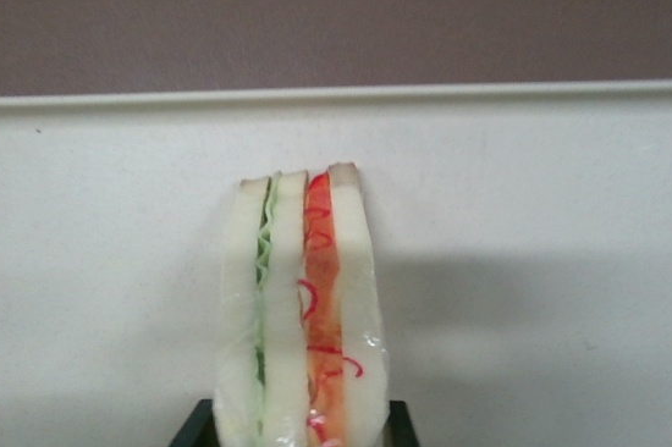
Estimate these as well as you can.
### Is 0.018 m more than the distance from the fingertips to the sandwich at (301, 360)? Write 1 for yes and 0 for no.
0

